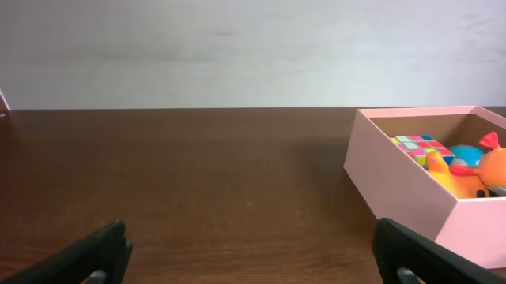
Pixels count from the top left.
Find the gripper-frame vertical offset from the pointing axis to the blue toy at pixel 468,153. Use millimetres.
The gripper should go 93 mm down.
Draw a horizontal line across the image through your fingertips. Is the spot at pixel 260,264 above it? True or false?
False.
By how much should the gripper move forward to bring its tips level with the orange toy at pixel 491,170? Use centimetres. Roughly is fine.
Roughly 16 cm ahead of the tips.
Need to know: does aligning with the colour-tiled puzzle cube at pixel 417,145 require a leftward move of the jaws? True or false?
false
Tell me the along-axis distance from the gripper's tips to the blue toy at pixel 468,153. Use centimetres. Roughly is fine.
Close to 23 cm.
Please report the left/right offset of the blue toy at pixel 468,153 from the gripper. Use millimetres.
Best guess: 294 mm right.
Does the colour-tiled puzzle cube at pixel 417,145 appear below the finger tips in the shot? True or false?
False.
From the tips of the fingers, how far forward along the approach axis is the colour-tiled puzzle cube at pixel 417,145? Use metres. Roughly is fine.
The colour-tiled puzzle cube at pixel 417,145: 0.26 m.
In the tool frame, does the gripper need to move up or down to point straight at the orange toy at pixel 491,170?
Move the gripper down.
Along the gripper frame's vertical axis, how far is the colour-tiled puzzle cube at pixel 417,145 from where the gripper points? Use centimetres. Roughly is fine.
Go 9 cm down.
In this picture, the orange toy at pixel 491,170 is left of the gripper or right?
right
